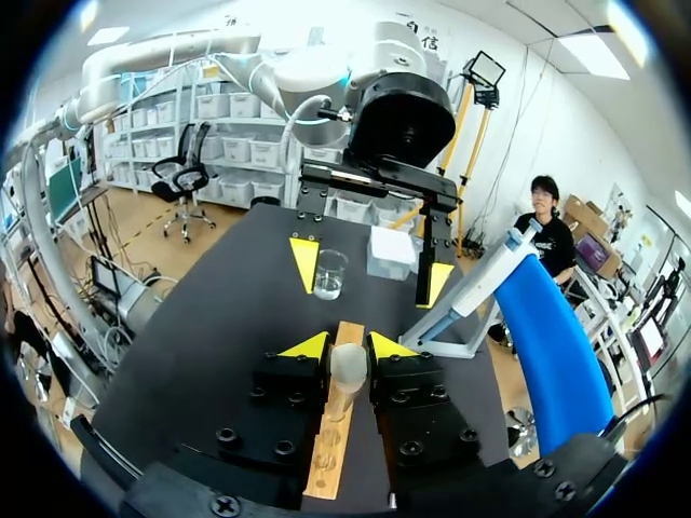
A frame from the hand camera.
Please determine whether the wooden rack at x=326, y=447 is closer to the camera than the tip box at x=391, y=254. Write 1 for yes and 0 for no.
1
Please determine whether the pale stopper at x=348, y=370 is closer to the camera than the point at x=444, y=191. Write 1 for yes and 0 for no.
1
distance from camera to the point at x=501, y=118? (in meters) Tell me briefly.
In camera coordinates, the point at x=501, y=118 has a depth of 1.655m.
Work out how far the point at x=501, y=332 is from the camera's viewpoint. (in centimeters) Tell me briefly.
Measured from the camera, the point at x=501, y=332 is 132.9cm away.
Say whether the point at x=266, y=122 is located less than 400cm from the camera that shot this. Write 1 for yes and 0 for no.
1
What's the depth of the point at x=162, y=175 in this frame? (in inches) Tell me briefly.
The range from the camera to the point at x=162, y=175 is 73.8in.
